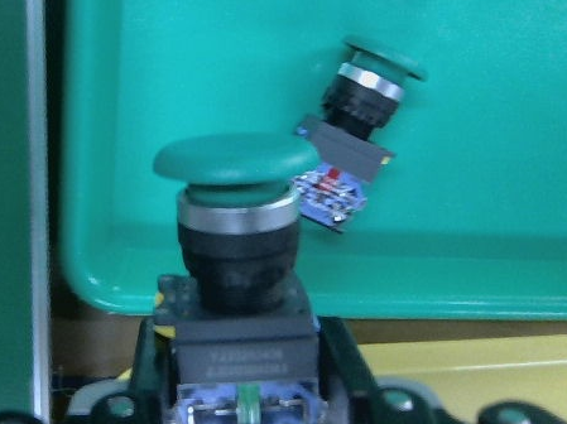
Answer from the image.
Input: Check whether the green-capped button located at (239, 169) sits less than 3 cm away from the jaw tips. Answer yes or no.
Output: No.
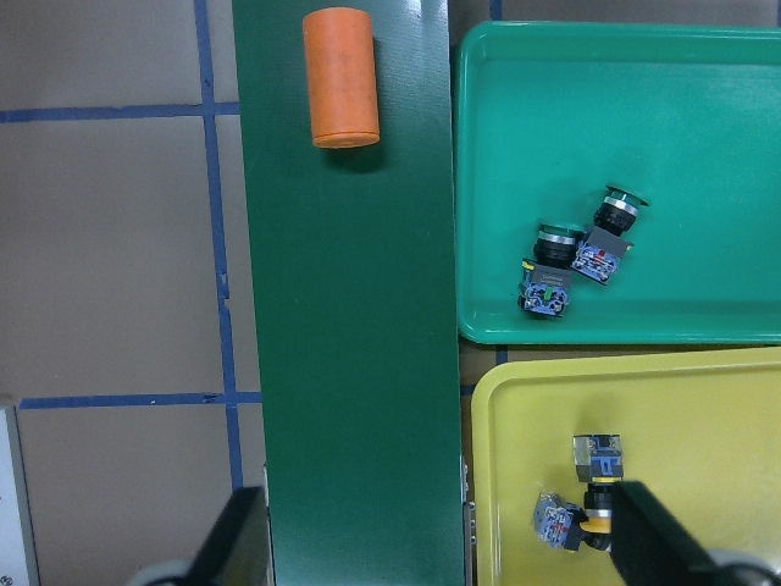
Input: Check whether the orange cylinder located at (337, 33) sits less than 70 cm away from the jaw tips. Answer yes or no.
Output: Yes.
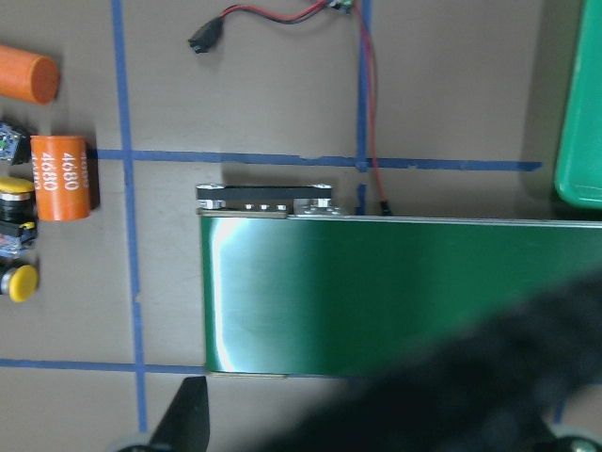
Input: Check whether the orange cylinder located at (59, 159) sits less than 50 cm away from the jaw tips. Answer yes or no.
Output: Yes.
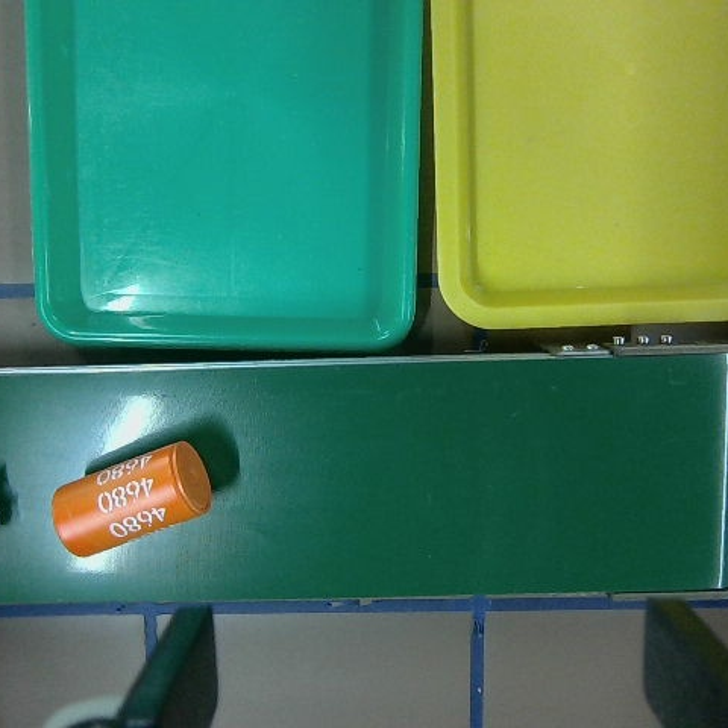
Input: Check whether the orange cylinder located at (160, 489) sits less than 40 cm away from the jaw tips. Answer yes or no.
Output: Yes.
